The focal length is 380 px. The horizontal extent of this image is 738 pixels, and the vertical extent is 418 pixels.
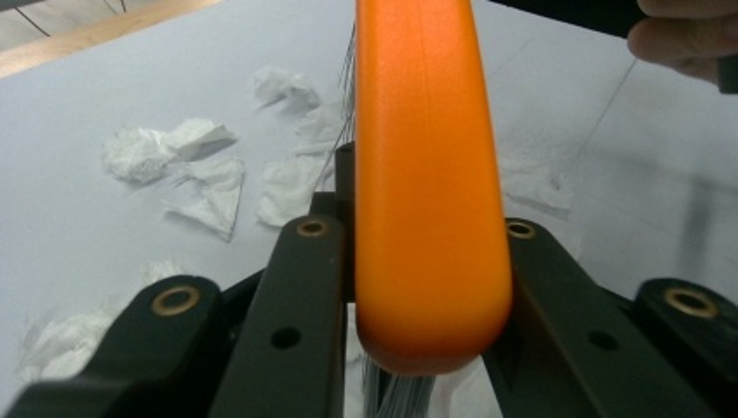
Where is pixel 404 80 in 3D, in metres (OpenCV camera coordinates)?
(0.008, -0.028, 0.083)

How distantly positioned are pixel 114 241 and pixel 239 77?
17.0 cm

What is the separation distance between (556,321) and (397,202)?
0.03 m

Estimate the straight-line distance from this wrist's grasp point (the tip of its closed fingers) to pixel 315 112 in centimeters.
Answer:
19.3

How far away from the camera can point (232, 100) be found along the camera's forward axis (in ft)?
0.95

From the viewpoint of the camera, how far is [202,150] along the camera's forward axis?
0.24 m

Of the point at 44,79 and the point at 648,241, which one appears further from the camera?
the point at 44,79

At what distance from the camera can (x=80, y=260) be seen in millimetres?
192

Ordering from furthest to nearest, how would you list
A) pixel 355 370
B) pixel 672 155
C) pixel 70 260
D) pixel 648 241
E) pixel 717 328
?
pixel 672 155 > pixel 648 241 > pixel 70 260 > pixel 355 370 > pixel 717 328

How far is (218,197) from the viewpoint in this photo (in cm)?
22.0

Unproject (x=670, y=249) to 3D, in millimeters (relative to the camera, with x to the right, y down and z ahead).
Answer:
(170, 23, 211)

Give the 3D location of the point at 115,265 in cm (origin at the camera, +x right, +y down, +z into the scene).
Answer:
(-12.9, 2.9, 19.1)

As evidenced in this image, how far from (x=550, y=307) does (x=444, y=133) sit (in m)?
0.04

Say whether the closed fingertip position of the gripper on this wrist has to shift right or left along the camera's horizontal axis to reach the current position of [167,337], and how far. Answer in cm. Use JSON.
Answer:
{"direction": "left", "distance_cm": 3.4}

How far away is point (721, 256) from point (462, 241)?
0.23 meters

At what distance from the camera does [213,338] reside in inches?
2.39

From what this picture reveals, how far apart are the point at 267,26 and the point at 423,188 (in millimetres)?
369

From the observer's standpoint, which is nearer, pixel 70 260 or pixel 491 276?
pixel 491 276

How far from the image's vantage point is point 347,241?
0.09 metres

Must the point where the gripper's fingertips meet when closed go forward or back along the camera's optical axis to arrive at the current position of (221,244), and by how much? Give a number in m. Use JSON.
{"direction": "forward", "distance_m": 0.094}

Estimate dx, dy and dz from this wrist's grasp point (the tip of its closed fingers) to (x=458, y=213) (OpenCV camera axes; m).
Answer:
(0.012, 0.005, -0.035)

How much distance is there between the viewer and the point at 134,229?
0.678 ft

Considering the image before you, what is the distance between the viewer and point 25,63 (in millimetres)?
345

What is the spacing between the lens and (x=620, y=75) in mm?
336

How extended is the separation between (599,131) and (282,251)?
0.938 feet

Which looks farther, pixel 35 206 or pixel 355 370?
pixel 35 206

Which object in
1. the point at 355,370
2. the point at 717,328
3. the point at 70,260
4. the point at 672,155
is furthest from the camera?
the point at 672,155
